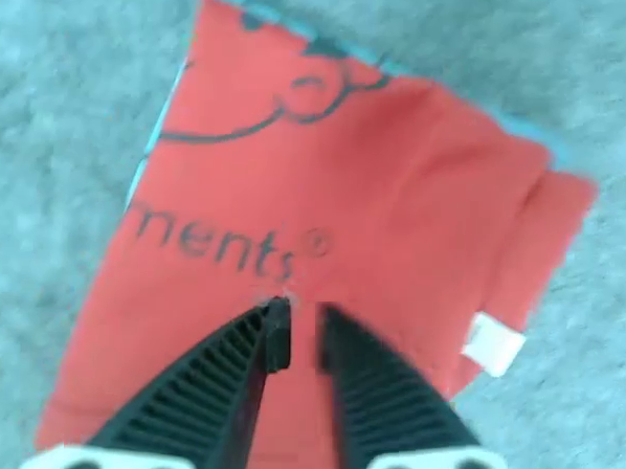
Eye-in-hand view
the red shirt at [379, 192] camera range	7.4in.
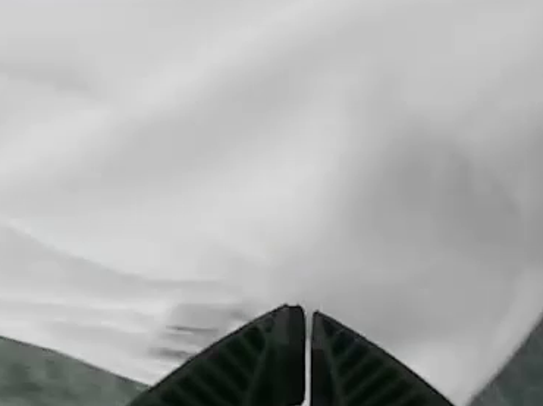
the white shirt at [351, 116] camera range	5.7in.
